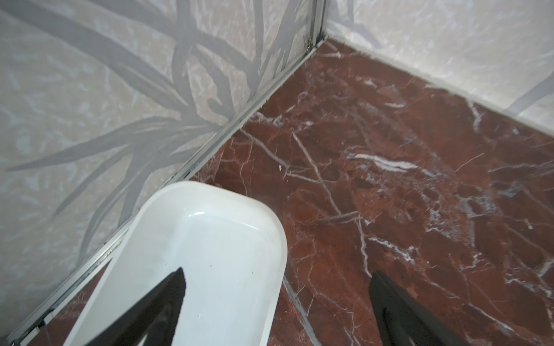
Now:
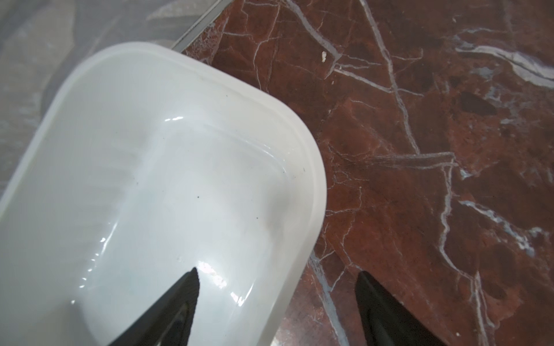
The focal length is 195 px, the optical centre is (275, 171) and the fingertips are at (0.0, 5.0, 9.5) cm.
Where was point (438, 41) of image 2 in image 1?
[337, 154]
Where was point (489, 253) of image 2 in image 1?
[392, 267]
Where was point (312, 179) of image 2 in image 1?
[279, 237]
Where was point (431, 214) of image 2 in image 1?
[355, 249]
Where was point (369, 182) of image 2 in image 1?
[317, 236]
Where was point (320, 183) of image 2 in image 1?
[283, 241]
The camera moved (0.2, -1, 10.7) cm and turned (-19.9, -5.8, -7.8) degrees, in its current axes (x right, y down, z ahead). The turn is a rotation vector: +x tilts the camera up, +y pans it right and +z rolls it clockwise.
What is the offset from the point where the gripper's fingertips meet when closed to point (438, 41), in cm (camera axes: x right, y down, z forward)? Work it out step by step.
In image 1: (337, 154)
Lens distortion: small
Corrected for the turn = (337, 154) rotated by (19.9, 5.8, 7.8) degrees = (374, 90)
Shift in x = 374 - 438 = -64 px
Pixels from centre = 374 - 275 = 99 px
Depth = (focal length × move right - pixels from centre × move ahead) / shift = (195 × 0.2 - 99 × 10.7) / (-64) = (39 - 1059.3) / (-64) = -1020.3 / (-64) = 15.9 cm
Right of the camera ≈ 13.4 cm
Down from the camera ≈ -10.0 cm
Offset = (right, down, depth) - fingertips = (13.4, -10.0, 15.9) - (0.0, 5.0, 9.5) = (13.4, -15.0, 6.4) cm
Would the fingertips close on that exact spot? no
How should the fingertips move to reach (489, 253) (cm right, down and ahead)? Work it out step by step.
In image 1: (392, 267)
Lens distortion: small
Corrected for the turn = (392, 267) rotated by (19.9, 5.8, 7.8) degrees = (396, 211)
Shift in x = 396 - 489 = -93 px
Pixels from centre = 396 - 275 = 121 px
Depth = (focal length × move right - pixels from centre × move ahead) / shift = (195 × 0.2 - 121 × 10.7) / (-93) = (39 - 1294.7) / (-93) = -1255.7 / (-93) = 13.5 cm
Right of the camera ≈ 14.9 cm
Down from the camera ≈ 5.3 cm
Offset = (right, down, depth) - fingertips = (14.9, 5.3, 13.5) - (0.0, 5.0, 9.5) = (14.9, 0.3, 4.0) cm
Would the fingertips close on that exact spot? no
